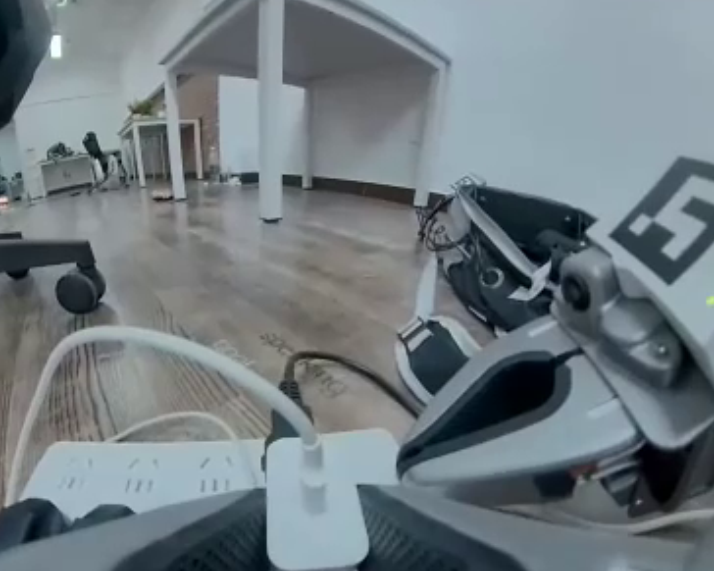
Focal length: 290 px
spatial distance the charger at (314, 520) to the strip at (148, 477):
101 mm
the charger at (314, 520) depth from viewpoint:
83 mm
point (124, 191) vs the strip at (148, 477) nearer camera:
the strip at (148, 477)
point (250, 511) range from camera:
77 mm
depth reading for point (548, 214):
610 mm
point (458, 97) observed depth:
1351 mm
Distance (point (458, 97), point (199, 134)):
3024 mm
